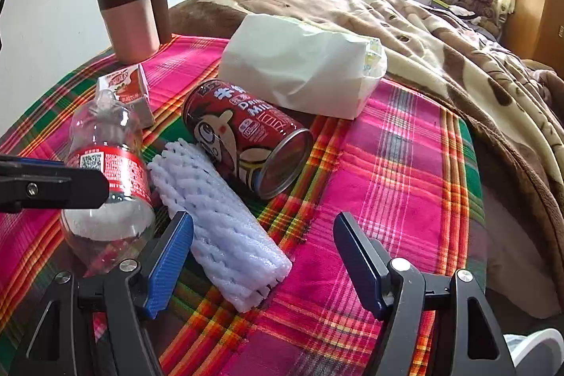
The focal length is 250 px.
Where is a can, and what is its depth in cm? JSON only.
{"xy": [250, 137], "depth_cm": 13.5}
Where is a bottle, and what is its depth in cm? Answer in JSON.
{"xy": [113, 232], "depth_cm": 10.3}
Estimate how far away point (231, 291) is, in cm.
10.3
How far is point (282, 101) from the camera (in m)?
0.199
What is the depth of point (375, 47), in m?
0.202
